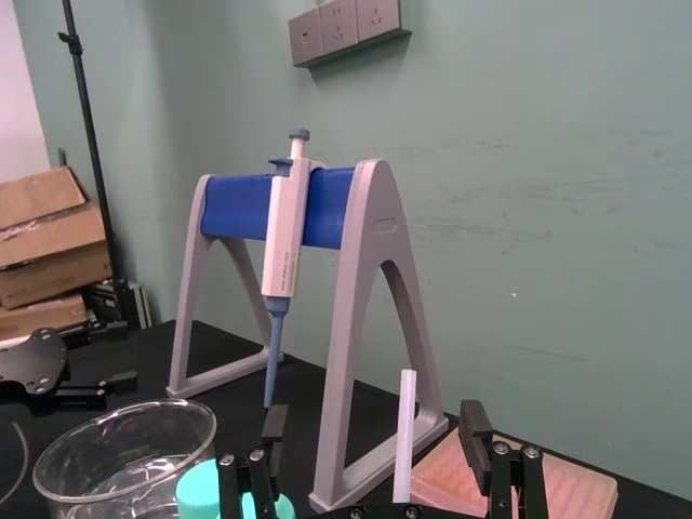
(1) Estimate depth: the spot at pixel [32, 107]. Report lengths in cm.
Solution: 214.0 cm
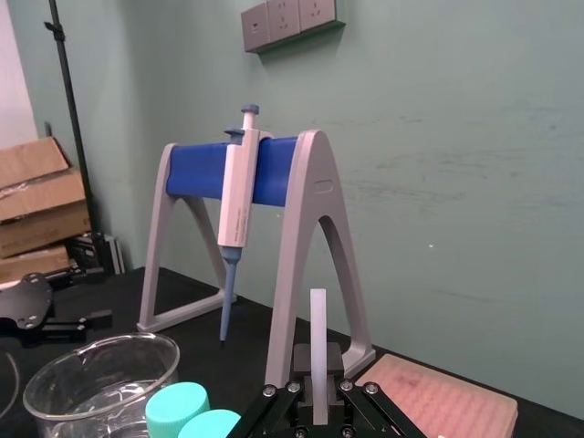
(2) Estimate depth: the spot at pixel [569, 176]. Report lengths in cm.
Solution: 51.3 cm
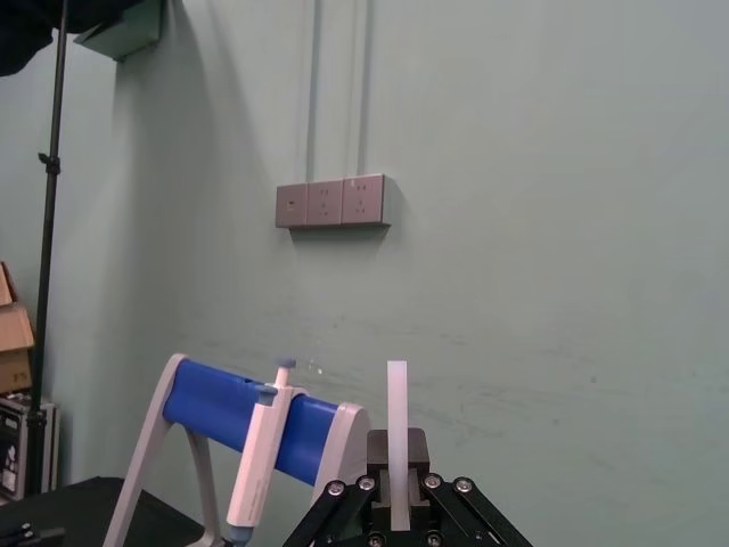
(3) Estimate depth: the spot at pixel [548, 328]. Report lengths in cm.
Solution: 65.8 cm
